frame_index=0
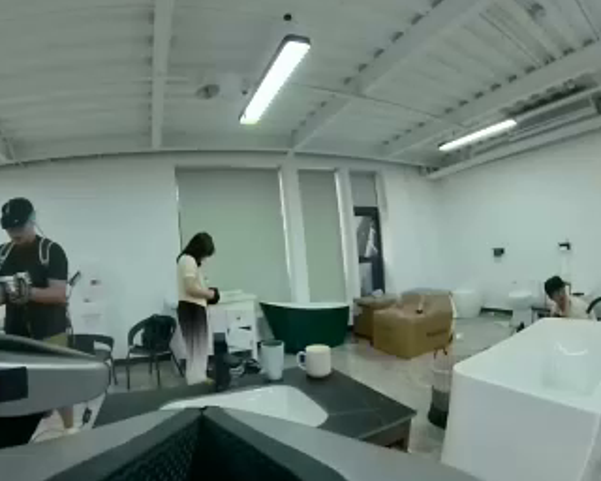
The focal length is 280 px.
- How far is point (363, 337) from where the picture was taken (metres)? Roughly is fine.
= 4.0
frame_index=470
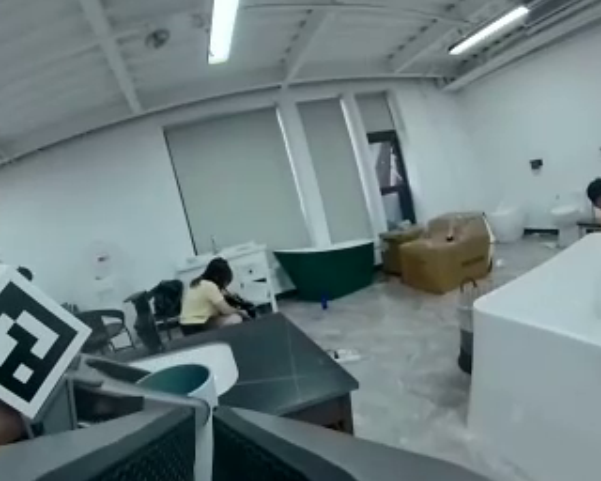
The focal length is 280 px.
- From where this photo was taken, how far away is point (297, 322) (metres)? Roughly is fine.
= 2.8
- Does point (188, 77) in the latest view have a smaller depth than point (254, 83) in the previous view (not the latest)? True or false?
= false
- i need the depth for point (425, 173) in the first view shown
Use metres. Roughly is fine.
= 5.8
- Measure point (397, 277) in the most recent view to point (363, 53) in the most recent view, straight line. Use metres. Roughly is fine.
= 3.0
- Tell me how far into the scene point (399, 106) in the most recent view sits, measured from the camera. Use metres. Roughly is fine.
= 4.5
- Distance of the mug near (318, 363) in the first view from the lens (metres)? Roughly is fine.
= 0.9
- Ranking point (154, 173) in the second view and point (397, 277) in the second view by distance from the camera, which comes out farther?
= point (397, 277) in the second view
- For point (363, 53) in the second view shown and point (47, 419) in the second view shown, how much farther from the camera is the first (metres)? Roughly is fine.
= 3.6
